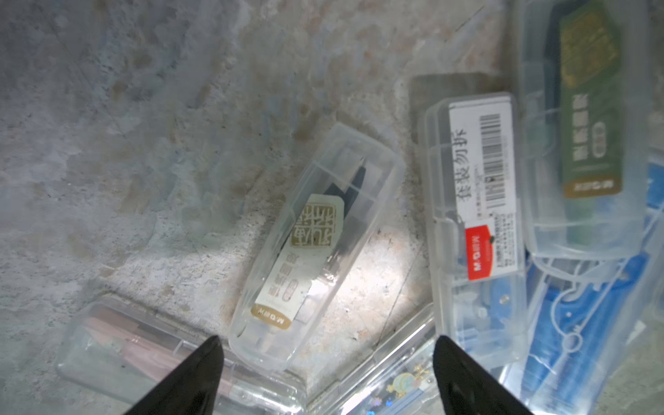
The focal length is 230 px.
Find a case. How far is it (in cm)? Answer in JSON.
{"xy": [351, 177], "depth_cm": 12.6}
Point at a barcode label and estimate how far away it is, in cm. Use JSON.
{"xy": [489, 121], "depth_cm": 10.5}
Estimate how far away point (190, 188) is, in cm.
12.3
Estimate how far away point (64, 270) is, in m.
0.13
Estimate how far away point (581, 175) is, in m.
0.10
